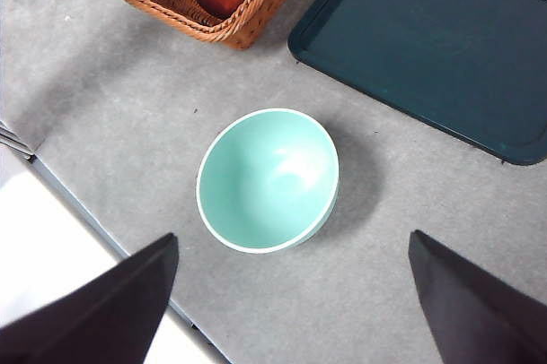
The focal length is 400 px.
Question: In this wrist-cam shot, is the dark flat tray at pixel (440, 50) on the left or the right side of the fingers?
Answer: right

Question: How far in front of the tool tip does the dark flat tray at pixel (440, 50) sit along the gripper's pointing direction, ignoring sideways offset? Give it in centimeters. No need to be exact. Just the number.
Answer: 28

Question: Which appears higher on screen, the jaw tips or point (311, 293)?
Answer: the jaw tips

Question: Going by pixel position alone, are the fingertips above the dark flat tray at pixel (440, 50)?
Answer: no

